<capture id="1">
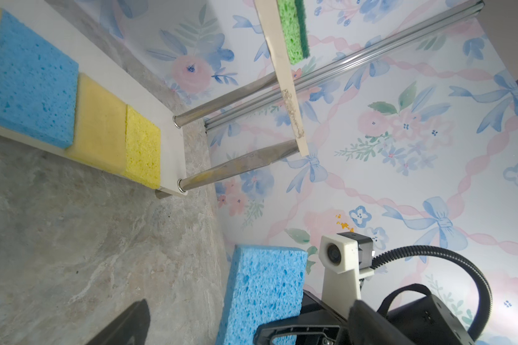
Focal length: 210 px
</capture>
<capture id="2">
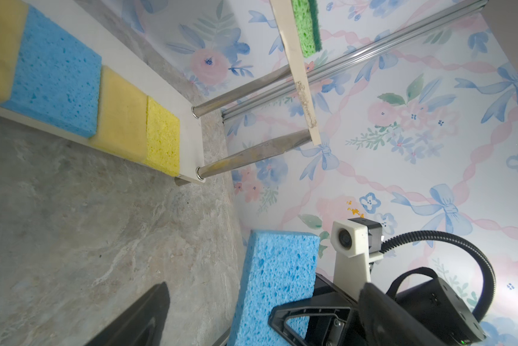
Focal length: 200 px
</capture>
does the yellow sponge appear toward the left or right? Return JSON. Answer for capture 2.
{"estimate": "left"}
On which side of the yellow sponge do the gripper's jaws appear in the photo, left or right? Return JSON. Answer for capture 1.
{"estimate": "right"}
